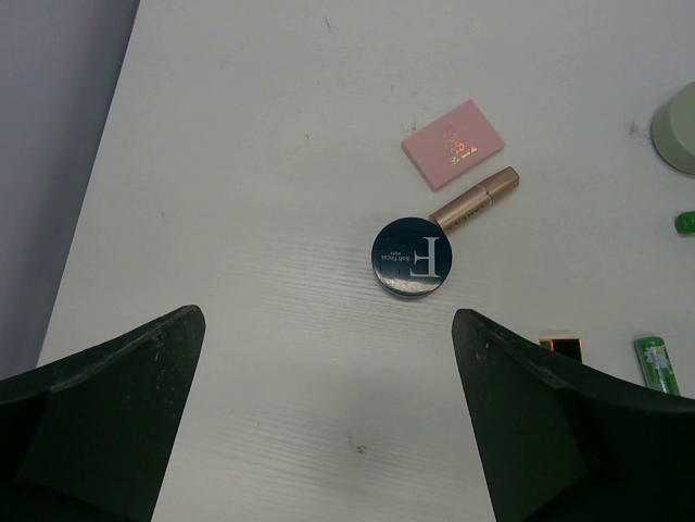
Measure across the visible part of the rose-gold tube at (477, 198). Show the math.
Physical size: about 7.6 cm
Edges: (438, 224), (516, 174)
Apparent size = sqrt((516 - 438)^2 + (224 - 174)^2) = 93 px
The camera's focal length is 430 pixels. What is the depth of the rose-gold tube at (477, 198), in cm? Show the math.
Distance from the camera = focal length * physical size / apparent size = 430 * 7.6 / 93 = 35.1 cm
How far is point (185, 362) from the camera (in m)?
0.135
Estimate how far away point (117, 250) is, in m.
0.375
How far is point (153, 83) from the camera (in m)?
0.403
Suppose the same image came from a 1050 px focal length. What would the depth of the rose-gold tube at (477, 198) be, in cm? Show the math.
Distance from the camera = focal length * physical size / apparent size = 1050 * 7.6 / 93 = 85.8 cm
